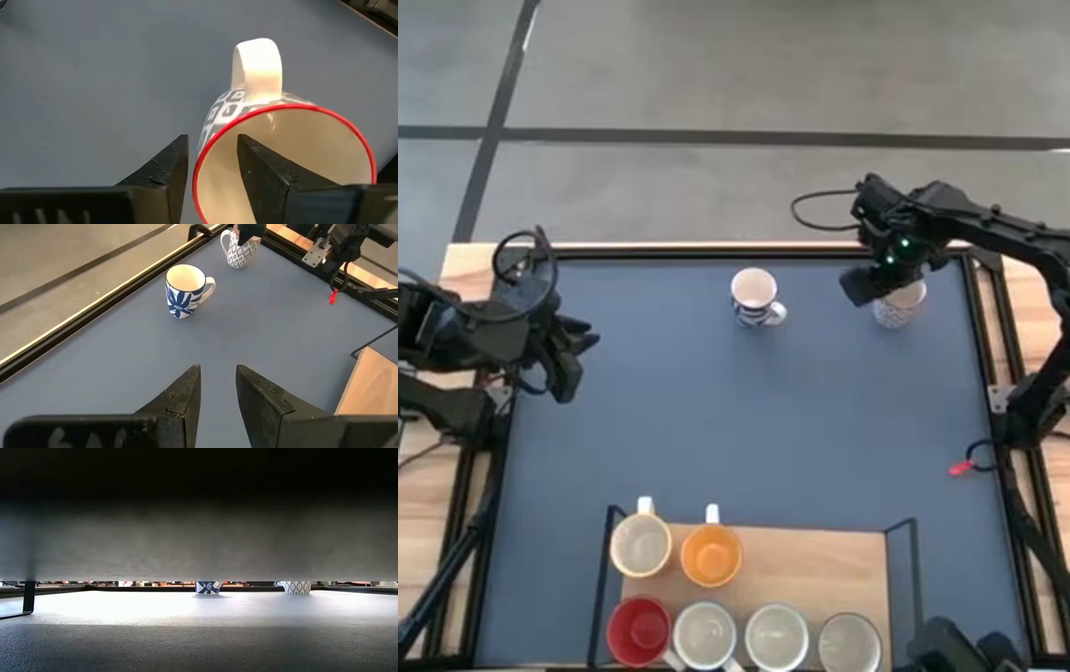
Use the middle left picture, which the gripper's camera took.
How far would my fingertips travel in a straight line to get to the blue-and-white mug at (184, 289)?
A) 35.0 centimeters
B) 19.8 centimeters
A)
